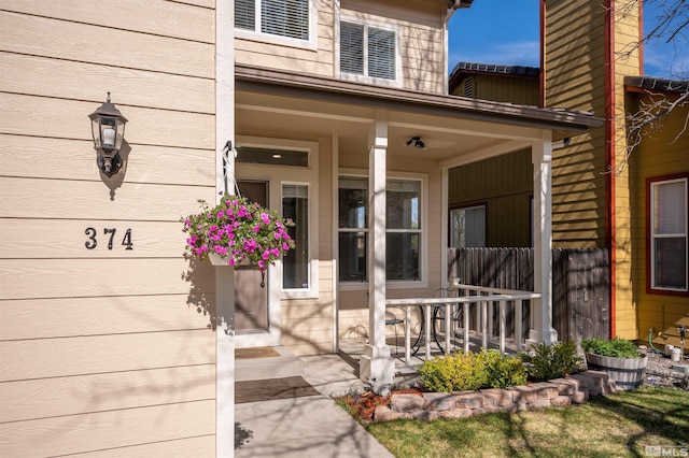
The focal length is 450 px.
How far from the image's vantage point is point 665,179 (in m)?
6.35

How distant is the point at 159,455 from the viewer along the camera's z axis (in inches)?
96.6

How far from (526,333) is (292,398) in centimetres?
403

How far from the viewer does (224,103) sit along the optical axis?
8.69ft

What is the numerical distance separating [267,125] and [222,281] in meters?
3.01

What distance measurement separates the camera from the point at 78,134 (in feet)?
7.75

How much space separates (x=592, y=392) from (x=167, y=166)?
4485mm

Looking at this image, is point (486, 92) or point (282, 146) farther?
point (486, 92)

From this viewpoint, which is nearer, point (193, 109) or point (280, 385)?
point (193, 109)

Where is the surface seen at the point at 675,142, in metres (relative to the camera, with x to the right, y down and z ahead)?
(4.53, -1.19, 6.17)

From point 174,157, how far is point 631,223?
6.72m

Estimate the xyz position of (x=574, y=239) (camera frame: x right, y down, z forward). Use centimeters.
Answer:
(378, 17, 741)

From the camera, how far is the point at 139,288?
245 centimetres

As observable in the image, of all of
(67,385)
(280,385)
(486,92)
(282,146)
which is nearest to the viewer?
(67,385)

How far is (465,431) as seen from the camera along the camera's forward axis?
3.64m

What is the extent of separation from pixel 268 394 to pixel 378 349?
1.15 metres

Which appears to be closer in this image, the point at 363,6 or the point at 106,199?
the point at 106,199

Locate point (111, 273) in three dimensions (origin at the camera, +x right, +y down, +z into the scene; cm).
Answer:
(-124, 24, 240)

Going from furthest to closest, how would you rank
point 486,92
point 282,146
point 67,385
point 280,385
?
point 486,92 → point 282,146 → point 280,385 → point 67,385

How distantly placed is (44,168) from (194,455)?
1738 mm

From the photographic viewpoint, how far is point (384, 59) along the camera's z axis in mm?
6879

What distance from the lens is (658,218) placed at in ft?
21.4

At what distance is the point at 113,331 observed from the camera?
93.9 inches
